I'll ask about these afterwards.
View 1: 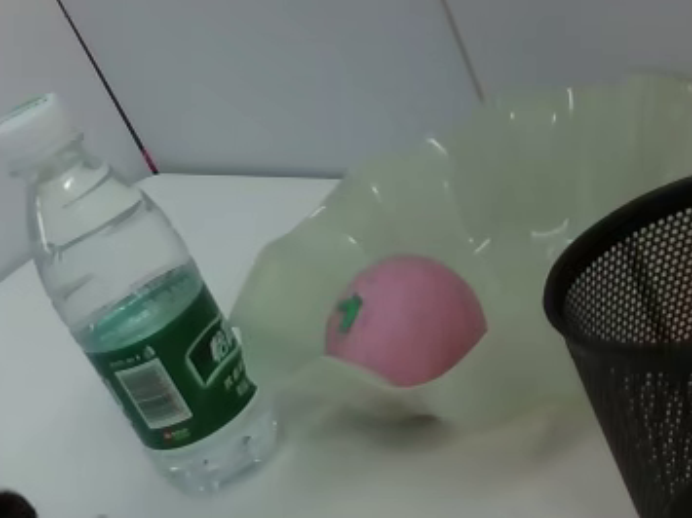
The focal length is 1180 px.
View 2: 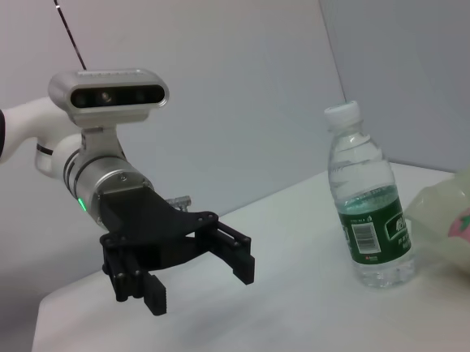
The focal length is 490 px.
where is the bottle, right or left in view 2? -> right
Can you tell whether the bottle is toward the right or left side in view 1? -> left
